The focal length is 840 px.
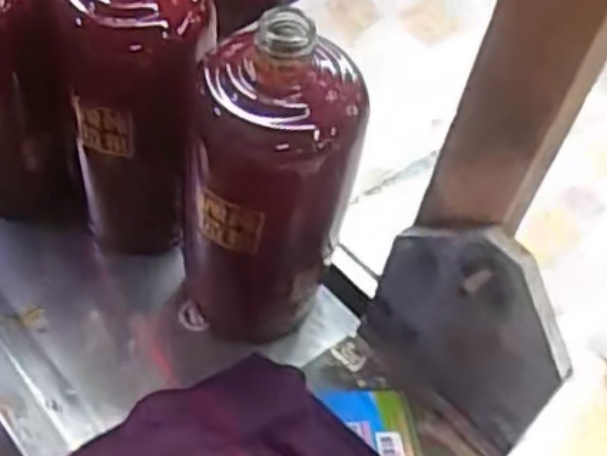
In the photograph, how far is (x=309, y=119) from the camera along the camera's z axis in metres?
0.359

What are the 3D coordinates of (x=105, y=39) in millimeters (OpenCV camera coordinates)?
(-97, -91, 400)

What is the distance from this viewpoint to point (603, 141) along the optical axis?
57.2cm

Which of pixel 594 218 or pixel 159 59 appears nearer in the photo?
pixel 159 59

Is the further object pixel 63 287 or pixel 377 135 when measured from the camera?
pixel 377 135

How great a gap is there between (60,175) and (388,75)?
0.268m

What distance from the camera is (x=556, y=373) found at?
384 millimetres

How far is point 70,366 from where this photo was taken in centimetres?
45.3

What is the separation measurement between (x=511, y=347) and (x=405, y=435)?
0.080 m

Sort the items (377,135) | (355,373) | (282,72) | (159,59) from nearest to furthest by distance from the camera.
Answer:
1. (282,72)
2. (159,59)
3. (355,373)
4. (377,135)

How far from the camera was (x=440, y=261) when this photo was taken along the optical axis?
40.1cm

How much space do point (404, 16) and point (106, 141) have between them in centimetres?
30.4

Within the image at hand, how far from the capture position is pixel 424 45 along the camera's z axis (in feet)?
2.118

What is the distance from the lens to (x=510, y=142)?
1.139ft

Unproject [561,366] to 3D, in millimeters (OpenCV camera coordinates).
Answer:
(108, 60, 380)

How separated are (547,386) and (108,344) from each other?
22.9cm

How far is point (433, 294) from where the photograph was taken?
41.9 centimetres

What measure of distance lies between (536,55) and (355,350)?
0.673 feet

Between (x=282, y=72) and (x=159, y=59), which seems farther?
(x=159, y=59)

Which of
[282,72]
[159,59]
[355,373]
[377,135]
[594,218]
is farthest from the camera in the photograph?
[377,135]

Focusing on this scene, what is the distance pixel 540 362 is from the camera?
1.269 feet

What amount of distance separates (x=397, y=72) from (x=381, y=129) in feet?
0.142

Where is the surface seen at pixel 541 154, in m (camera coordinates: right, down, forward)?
(0.090, -0.028, 0.349)
